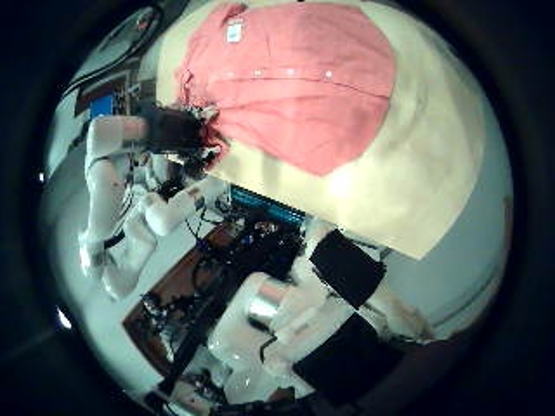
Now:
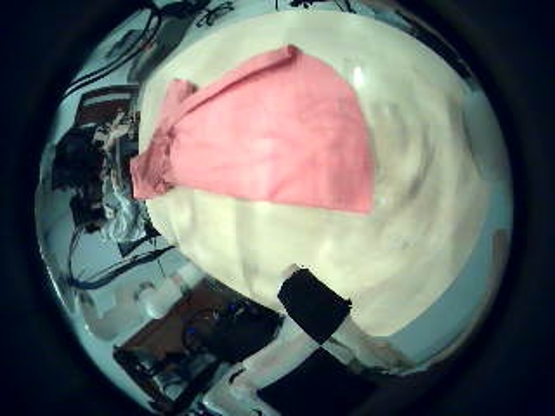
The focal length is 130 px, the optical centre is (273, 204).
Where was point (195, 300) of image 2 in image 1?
[208, 250]
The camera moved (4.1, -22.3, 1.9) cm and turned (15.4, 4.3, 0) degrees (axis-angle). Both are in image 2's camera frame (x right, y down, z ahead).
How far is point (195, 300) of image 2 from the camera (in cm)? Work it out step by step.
Same point in image 1: (208, 250)
Lens distortion: too large to triangulate
Depth ≈ 121.3 cm
